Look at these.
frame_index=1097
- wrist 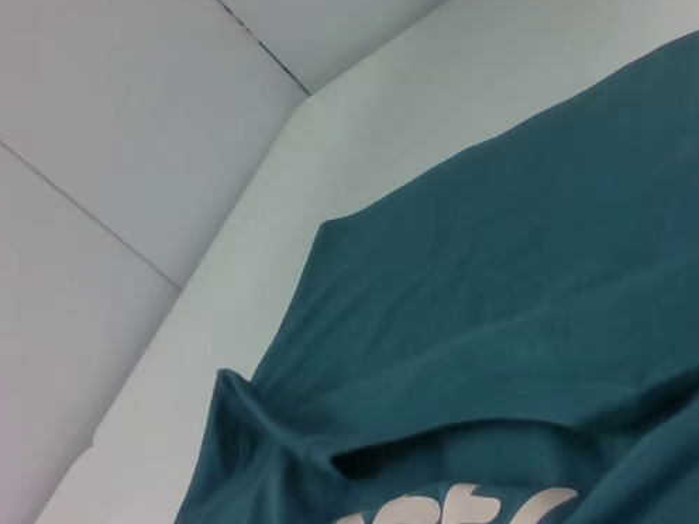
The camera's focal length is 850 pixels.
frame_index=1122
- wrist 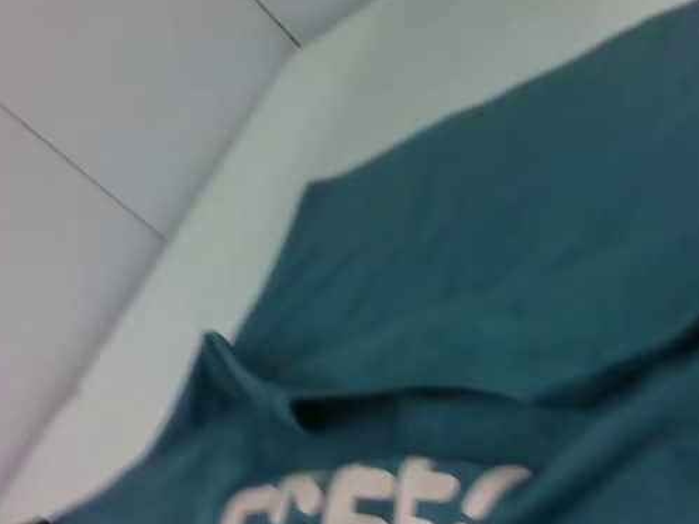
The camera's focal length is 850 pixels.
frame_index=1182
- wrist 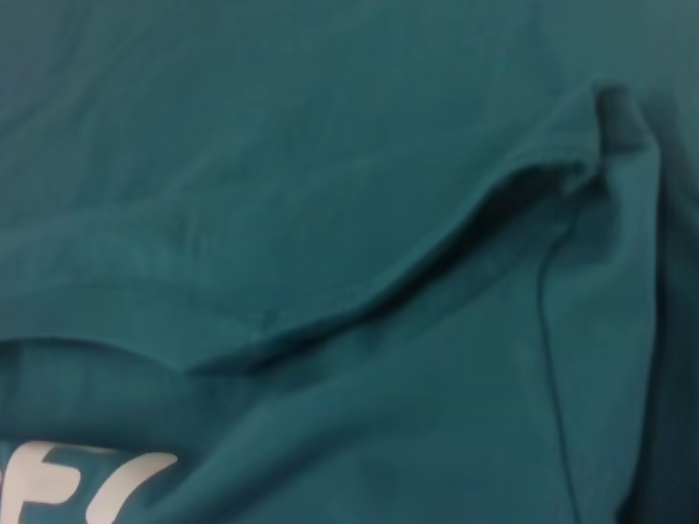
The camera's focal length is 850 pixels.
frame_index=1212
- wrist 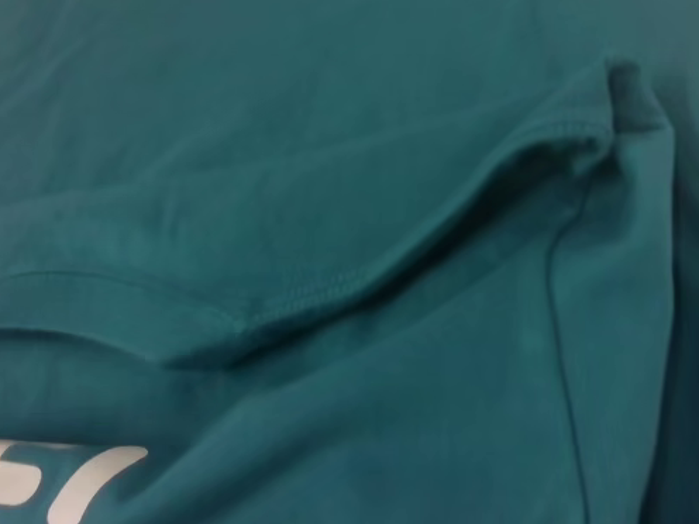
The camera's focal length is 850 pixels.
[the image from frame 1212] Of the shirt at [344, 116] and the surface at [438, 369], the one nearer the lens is the surface at [438, 369].
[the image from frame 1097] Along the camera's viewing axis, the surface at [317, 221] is 33 inches out.
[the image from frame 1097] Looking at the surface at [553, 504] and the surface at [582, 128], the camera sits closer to the surface at [553, 504].
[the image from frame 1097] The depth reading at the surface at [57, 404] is 36 inches.
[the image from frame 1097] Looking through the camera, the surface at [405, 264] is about 25 inches away.
